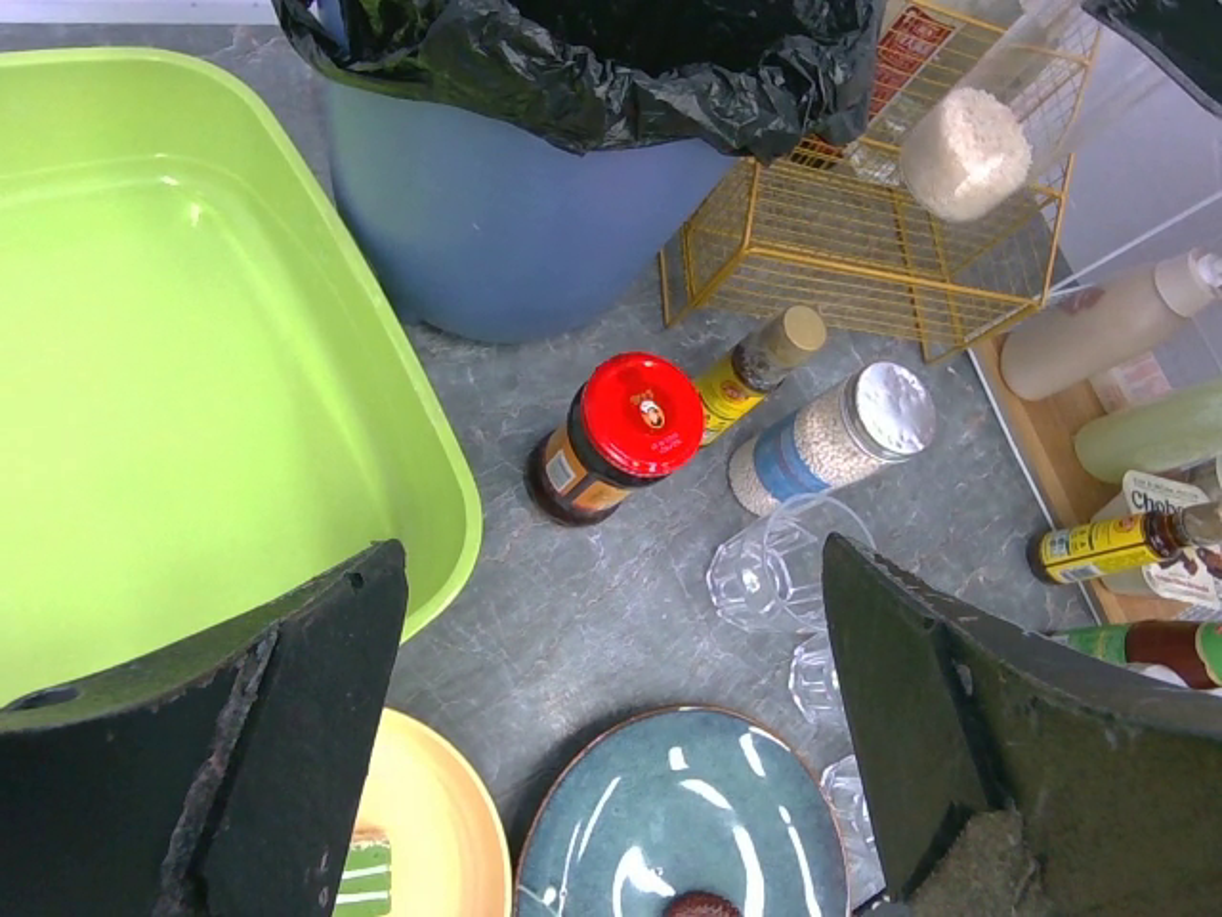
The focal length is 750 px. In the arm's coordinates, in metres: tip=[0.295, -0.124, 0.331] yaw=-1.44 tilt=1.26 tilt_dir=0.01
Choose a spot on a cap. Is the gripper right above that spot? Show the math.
Cap: pixel (642, 411)
Spot straight below the gripper: (434, 685)
Offset right in the image ≈ 0.079 m
Offset up in the image ≈ 0.124 m
Image right, in the arm's axes = (cos(yaw), sin(yaw)) = (cos(-1.44), sin(-1.44)) = (0.130, -0.991)
Image up, in the arm's axes = (-sin(yaw), cos(yaw)) = (0.991, 0.130)
Move = offset right × image right + offset up × image up = 0.079 × (0.130, -0.991) + 0.124 × (0.991, 0.130) = (0.133, -0.062) m
New position = tip + move = (0.295, -0.124) + (0.133, -0.062) = (0.428, -0.186) m
Length of the move = √(0.133² + (-0.062)²) = 0.147 m
Lined up (within 0.02 m)? 0.147 ≥ 0.02, so no
